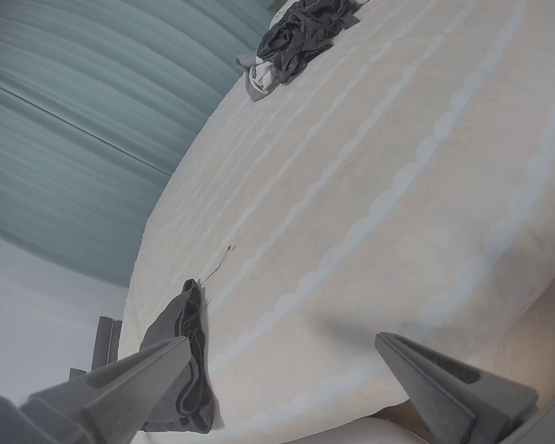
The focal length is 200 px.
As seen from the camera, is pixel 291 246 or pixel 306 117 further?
pixel 306 117

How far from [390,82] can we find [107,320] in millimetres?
2804

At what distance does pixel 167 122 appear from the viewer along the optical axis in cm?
138.7

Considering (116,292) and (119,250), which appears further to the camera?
(116,292)

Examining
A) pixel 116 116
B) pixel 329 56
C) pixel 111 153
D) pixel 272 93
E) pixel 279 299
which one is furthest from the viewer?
pixel 111 153

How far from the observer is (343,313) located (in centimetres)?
12.8

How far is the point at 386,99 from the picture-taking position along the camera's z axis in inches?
7.08

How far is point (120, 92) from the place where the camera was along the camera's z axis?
1120 mm

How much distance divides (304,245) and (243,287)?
9.1 cm

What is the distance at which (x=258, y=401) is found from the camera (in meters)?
0.140

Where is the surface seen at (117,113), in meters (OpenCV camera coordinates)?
(-1.199, -0.842, 1.196)

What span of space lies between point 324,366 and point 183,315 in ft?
0.641

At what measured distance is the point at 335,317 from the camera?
0.429 ft

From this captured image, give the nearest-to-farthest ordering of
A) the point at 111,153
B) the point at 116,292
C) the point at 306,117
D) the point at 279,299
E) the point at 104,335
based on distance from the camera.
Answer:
1. the point at 279,299
2. the point at 306,117
3. the point at 111,153
4. the point at 104,335
5. the point at 116,292

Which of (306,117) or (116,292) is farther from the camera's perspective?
(116,292)

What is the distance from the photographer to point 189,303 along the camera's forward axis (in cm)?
25.1

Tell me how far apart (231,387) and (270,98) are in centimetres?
53.3

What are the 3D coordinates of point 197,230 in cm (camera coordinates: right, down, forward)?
(-17.0, 1.6, 41.4)

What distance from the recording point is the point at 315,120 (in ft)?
0.847

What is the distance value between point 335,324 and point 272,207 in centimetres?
15.5

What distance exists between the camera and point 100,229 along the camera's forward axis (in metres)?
1.627

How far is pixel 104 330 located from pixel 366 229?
8.751 feet

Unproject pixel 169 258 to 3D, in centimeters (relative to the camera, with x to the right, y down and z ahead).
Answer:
(-29.0, 9.5, 50.0)
